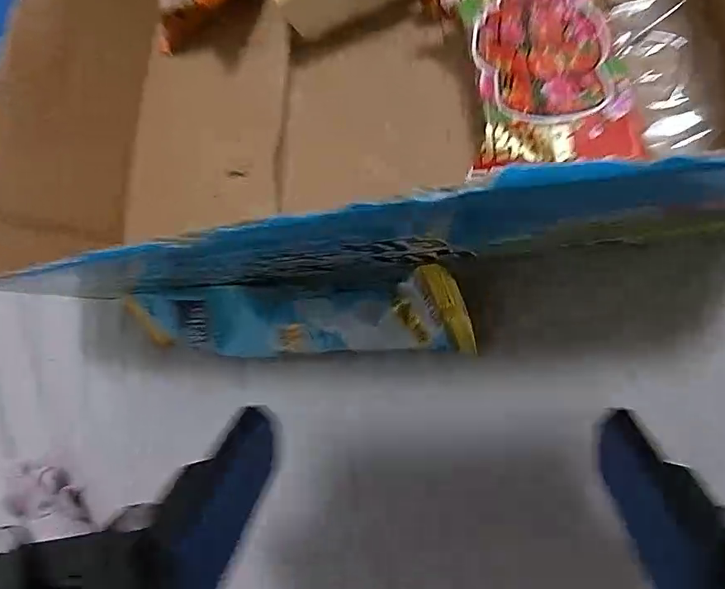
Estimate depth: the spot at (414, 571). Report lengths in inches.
7.6 in
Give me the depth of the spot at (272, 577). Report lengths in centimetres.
22.4 cm
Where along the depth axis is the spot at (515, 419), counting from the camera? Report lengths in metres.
0.182 m
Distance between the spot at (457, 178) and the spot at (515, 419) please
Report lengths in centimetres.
9.5 cm
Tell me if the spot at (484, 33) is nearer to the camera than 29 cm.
yes
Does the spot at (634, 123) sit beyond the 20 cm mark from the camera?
no
